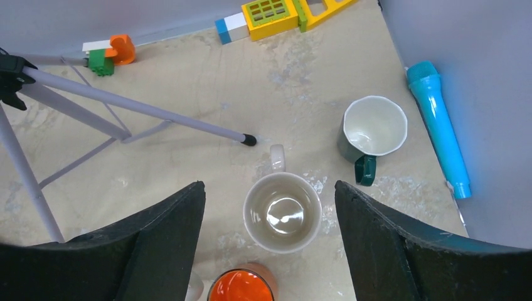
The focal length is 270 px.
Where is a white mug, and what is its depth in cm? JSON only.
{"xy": [281, 204], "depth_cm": 45.1}
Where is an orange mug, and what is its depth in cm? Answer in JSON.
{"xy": [246, 283], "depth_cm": 35.0}
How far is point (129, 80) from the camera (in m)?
0.54
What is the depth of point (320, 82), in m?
0.50
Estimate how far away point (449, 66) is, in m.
0.42
